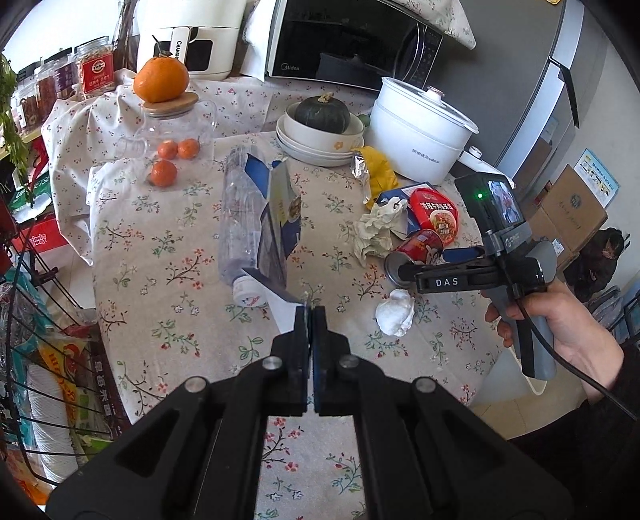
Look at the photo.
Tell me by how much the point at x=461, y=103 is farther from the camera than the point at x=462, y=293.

Just about 11 in.

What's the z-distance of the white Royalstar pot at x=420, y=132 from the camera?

The white Royalstar pot at x=420, y=132 sits about 15 in away.

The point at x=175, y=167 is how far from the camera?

Looks like 12 in.

